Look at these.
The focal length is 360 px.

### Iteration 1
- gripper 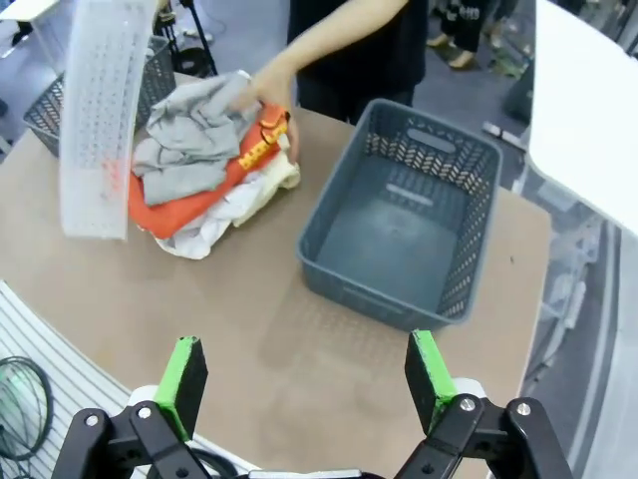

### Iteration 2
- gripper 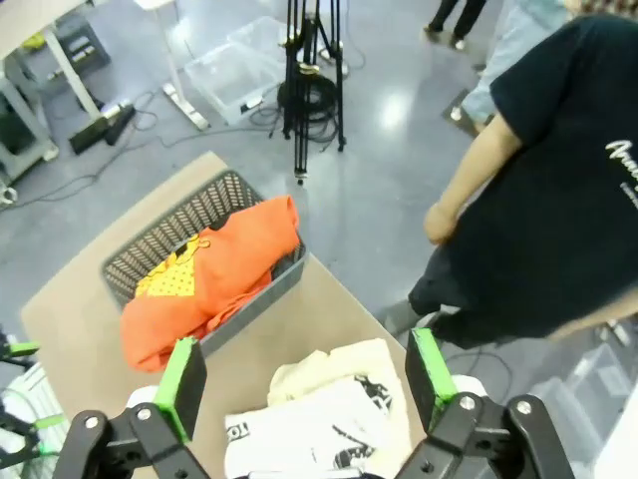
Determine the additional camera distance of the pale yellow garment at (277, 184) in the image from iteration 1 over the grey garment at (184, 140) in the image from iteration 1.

Approximately 3.0 inches.


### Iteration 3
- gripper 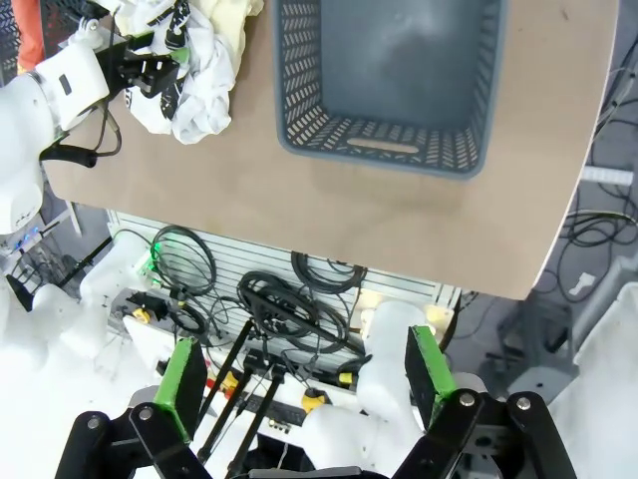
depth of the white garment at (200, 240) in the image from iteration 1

Approximately 20.8 inches.

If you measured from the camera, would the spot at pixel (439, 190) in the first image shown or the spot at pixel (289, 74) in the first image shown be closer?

The spot at pixel (289, 74) in the first image shown.


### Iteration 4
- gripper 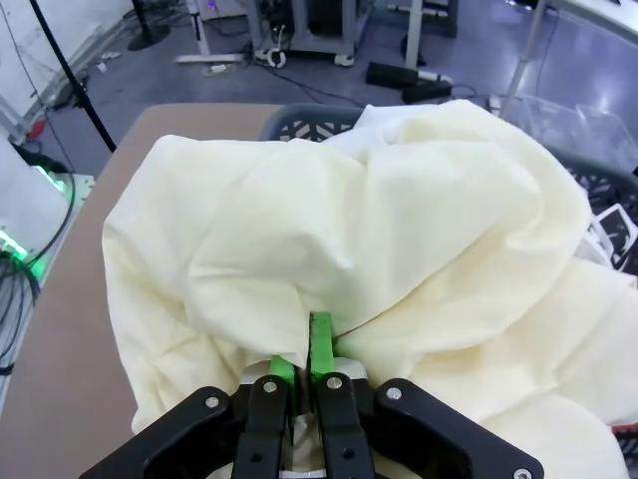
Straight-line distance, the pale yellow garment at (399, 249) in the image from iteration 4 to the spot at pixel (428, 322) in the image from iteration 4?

Approximately 1.1 inches.


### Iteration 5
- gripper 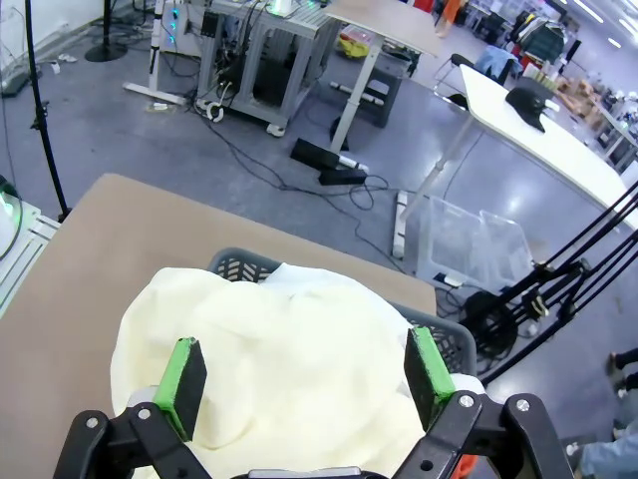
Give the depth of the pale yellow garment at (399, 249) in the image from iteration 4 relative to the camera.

Approximately 4.8 inches.

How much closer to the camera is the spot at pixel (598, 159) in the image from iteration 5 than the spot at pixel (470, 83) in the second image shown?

24.7 inches.

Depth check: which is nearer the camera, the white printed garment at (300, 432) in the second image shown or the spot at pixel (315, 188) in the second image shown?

The white printed garment at (300, 432) in the second image shown.

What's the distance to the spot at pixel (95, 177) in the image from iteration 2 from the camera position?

Approximately 69.3 inches.

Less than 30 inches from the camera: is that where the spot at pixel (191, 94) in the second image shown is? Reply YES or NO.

NO.

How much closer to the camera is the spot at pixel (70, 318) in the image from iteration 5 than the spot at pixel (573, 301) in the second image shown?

5.2 inches.

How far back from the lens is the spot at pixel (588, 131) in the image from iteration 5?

Approximately 195.6 inches.

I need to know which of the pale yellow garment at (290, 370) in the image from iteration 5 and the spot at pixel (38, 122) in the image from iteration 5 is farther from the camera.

The spot at pixel (38, 122) in the image from iteration 5.

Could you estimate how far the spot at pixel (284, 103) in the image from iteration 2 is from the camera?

Approximately 76.7 inches.

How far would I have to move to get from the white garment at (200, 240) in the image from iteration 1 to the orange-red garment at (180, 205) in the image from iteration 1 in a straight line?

Approximately 2.8 inches.

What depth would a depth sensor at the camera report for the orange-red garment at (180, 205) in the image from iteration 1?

Approximately 18.8 inches.

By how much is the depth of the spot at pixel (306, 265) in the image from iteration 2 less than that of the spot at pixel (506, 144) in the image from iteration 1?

45.9 inches.

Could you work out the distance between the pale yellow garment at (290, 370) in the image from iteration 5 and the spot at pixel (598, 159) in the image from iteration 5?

Approximately 84.5 inches.

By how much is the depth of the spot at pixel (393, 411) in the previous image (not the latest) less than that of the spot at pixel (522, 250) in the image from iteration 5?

78.2 inches.

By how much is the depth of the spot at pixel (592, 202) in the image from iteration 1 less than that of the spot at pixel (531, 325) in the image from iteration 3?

32.3 inches.

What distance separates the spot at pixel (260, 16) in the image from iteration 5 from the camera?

Approximately 61.6 inches.

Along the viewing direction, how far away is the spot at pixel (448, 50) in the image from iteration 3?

Approximately 14.8 inches.

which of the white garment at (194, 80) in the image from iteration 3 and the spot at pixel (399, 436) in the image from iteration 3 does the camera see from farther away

The spot at pixel (399, 436) in the image from iteration 3.

